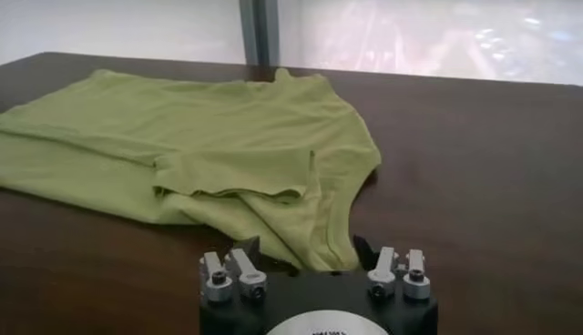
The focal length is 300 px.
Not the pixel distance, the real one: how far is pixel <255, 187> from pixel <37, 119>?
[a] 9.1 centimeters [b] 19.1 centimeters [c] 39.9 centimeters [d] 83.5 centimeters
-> [c] 39.9 centimeters
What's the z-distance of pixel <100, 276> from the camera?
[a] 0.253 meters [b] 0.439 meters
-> [a] 0.253 meters
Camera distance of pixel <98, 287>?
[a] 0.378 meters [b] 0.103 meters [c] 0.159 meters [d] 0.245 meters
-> [d] 0.245 meters
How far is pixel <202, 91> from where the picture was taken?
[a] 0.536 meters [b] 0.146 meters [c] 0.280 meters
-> [a] 0.536 meters
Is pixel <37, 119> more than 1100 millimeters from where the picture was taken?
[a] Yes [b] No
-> [b] No
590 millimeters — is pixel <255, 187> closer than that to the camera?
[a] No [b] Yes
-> [b] Yes
